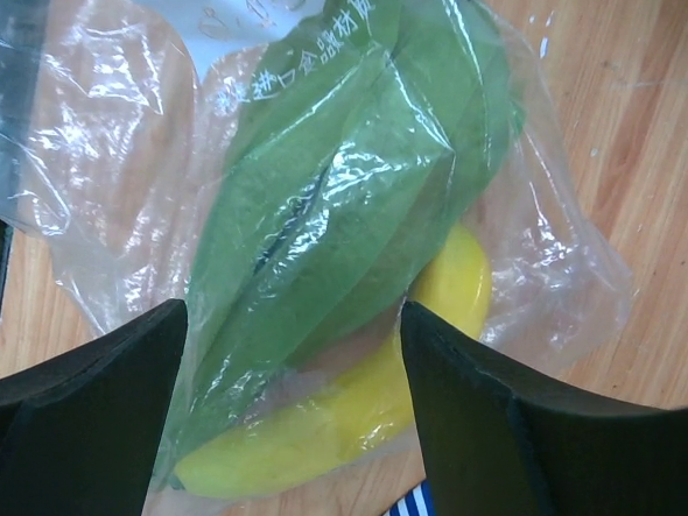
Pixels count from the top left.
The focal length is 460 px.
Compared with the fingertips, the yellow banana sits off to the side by 0.4 inches left.
